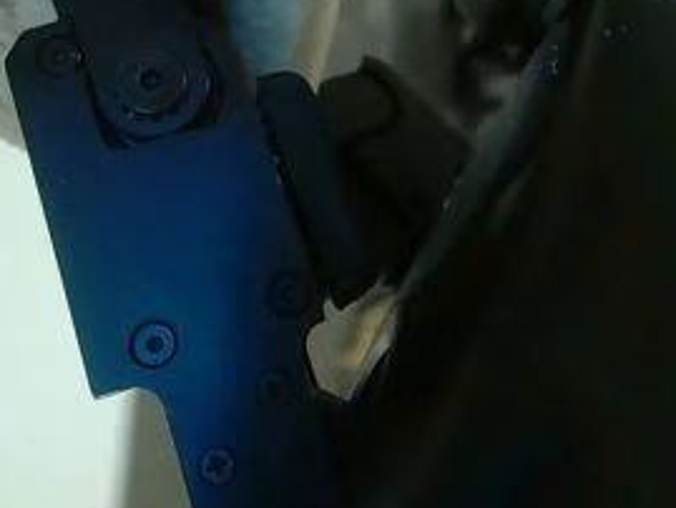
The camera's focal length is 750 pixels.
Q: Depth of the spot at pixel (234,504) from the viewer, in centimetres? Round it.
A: 7 cm
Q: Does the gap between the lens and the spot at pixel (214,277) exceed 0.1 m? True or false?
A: false
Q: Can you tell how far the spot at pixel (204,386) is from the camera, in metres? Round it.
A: 0.07 m
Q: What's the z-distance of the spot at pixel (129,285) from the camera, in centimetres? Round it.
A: 7 cm
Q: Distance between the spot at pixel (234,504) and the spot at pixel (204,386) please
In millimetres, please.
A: 11 mm
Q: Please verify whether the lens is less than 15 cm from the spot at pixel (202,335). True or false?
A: true
